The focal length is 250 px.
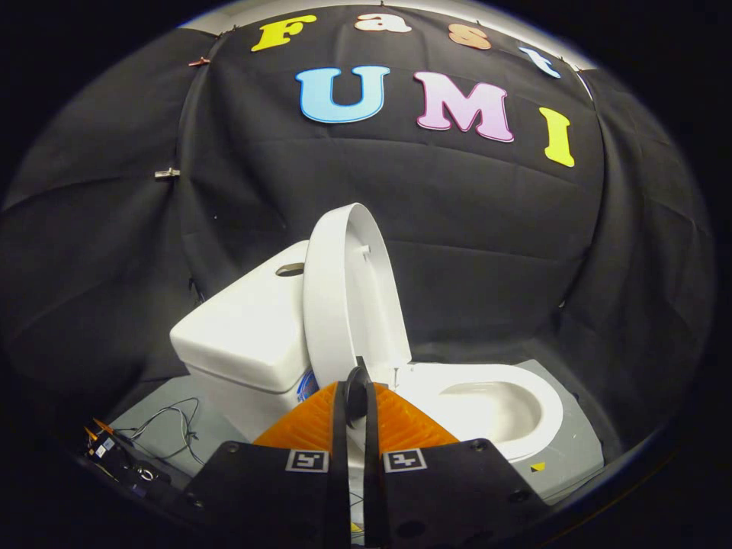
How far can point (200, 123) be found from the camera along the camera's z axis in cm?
63.9

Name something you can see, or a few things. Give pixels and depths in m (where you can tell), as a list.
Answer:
- white toilet (260, 335): 0.179 m
- grey floor panel (573, 435)

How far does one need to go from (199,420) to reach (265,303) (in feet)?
3.331

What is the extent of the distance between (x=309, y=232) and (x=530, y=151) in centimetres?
91.8

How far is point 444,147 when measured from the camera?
69.1 cm

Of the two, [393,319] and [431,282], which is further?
[431,282]

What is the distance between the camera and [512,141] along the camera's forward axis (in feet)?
2.084

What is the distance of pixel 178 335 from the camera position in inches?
6.61

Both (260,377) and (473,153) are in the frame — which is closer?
(260,377)

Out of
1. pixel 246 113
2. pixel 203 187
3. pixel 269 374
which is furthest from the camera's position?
pixel 203 187

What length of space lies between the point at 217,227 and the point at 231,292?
31.60 inches

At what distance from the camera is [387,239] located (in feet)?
2.832

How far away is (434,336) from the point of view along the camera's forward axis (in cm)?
106.3

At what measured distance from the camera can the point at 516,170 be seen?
0.684 meters

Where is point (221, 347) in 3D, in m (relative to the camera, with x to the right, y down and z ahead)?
(-0.114, 0.066, 0.161)

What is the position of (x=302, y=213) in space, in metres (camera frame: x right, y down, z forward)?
(-0.225, -0.248, 0.831)

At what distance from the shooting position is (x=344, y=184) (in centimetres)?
77.9

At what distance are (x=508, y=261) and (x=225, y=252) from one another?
116.2 cm
